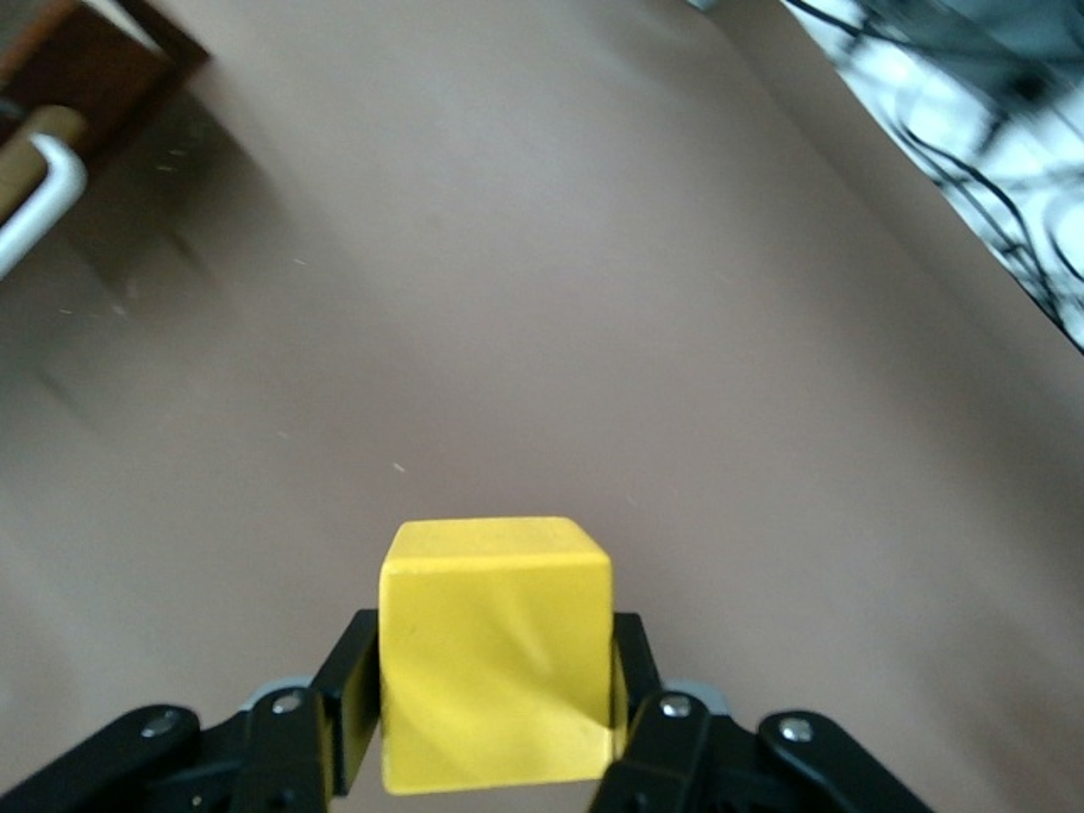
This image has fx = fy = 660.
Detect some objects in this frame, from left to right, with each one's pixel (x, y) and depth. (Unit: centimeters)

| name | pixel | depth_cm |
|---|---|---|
| white plastic hook | [65, 182] | 40.2 |
| black cable | [1022, 251] | 48.4 |
| black cable | [1054, 215] | 47.9 |

